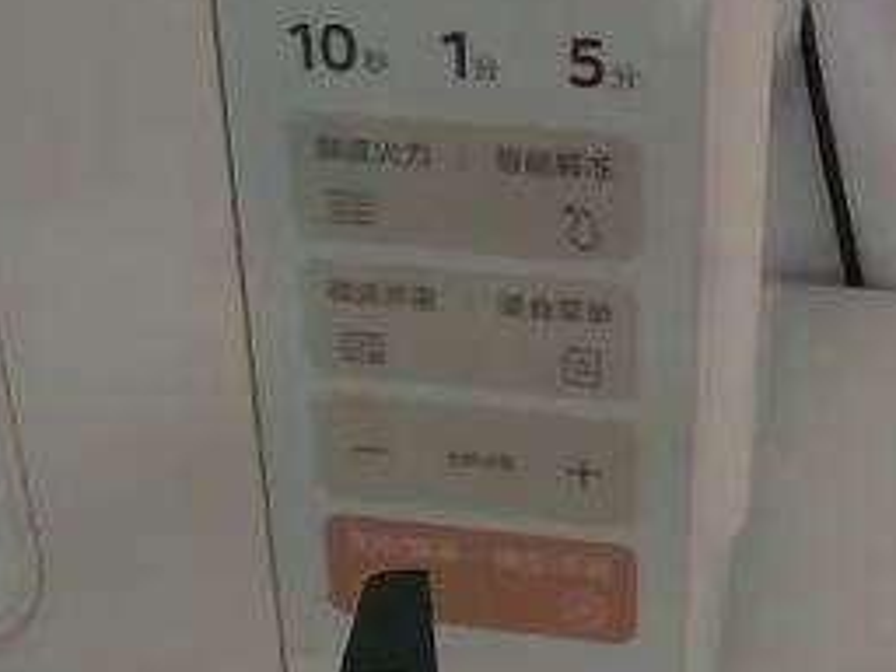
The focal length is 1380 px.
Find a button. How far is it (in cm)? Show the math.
Pixel: (512, 582)
Edge pixels: (326, 559), (635, 597)
Size in the image = sqrt((635 - 326)^2 + (597 - 559)^2) = 311 px
Physical size ≈ 5.8 cm
Depth = focal length * physical size / size in the image = 1380 * 5.8 / 311 = 25.7 cm
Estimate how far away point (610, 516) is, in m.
0.243
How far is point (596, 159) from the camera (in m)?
0.218
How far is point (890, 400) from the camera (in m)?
0.469
